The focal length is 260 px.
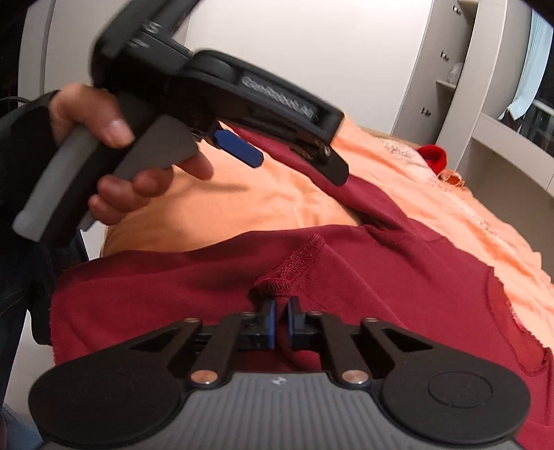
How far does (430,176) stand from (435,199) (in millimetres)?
474

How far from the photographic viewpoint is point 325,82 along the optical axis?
1.485 m

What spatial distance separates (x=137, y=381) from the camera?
0.163 ft

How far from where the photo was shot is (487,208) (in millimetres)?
1634

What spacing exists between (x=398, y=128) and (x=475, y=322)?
205.7 centimetres

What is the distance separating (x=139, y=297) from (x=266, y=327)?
85 mm

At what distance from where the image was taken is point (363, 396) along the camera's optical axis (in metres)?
0.050

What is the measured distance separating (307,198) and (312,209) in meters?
0.022

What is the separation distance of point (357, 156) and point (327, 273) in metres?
0.439

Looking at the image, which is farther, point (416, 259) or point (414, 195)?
point (414, 195)

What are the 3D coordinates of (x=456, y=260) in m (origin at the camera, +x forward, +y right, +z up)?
(0.297, 0.247, -0.026)

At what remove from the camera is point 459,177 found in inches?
40.96

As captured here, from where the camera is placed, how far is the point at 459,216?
43.4 centimetres

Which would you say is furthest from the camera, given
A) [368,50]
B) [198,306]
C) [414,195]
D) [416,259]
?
[368,50]

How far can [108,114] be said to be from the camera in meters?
0.105

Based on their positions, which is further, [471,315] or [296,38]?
[296,38]

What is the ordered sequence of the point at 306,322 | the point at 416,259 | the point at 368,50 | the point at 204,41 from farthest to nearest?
the point at 368,50
the point at 204,41
the point at 416,259
the point at 306,322

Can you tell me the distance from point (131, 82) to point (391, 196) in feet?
1.393

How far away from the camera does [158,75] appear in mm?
105

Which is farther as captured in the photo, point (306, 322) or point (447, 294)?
point (447, 294)

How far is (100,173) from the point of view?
0.131 meters

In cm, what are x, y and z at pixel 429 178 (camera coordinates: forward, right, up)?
(80.9, 55.2, 23.4)

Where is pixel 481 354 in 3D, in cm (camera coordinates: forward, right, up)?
(17.9, 20.3, -11.3)
